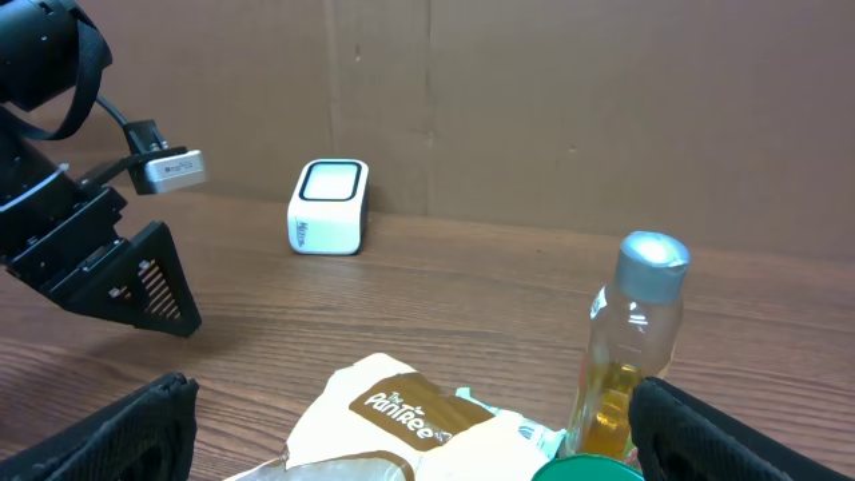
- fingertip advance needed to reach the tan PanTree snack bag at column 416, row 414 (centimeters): 11.2
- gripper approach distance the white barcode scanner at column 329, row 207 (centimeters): 41.9
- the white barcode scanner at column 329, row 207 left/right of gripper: left
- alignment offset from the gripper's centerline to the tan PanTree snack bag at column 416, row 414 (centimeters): left 0.5 and down 12.4
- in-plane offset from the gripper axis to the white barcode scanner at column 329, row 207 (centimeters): left 11.6 and down 11.2
